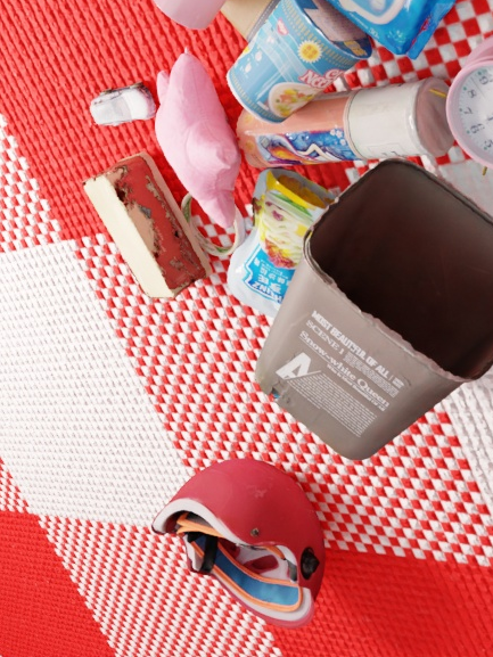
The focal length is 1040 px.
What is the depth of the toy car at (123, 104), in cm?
118.9
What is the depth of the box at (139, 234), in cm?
122.9
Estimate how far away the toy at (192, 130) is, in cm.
108.4
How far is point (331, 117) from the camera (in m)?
0.957
